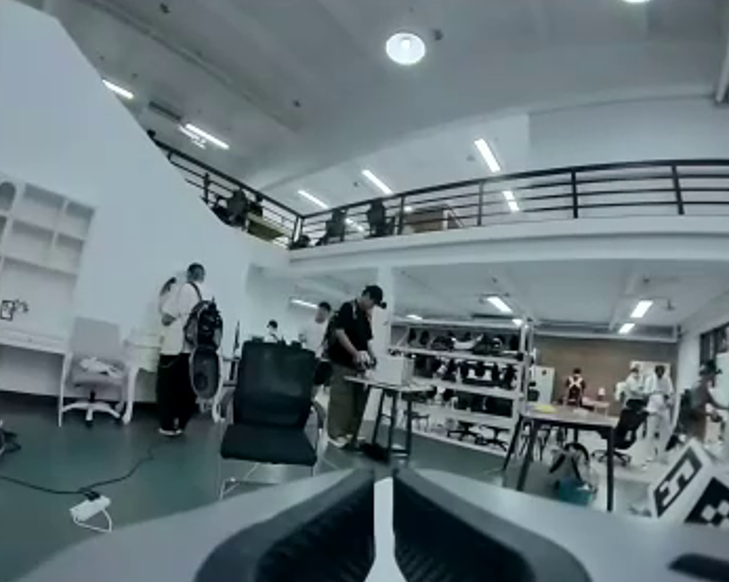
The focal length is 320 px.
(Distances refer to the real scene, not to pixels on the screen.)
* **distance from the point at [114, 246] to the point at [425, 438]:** 4.44 m
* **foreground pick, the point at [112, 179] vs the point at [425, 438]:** the point at [112, 179]
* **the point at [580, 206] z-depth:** 3.50 m
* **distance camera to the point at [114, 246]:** 2.74 m
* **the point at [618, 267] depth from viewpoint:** 3.23 m
